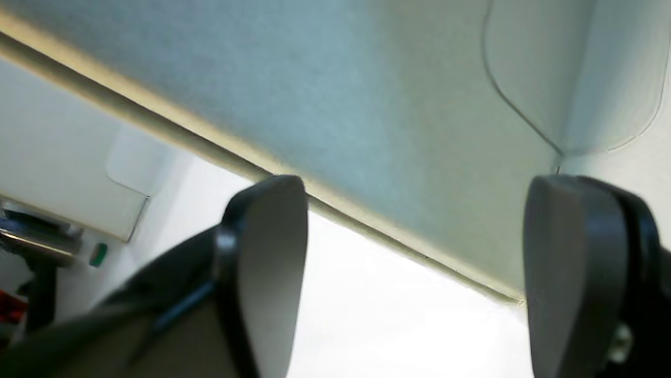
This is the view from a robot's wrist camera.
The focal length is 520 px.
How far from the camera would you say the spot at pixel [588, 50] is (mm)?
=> 367 mm
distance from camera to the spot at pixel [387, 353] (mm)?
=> 409 mm
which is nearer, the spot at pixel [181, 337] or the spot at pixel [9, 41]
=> the spot at pixel [181, 337]
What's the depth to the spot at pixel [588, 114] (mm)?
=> 345 mm
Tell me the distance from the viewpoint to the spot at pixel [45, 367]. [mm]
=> 65 mm
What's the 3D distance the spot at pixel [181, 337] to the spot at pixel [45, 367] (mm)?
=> 19 mm
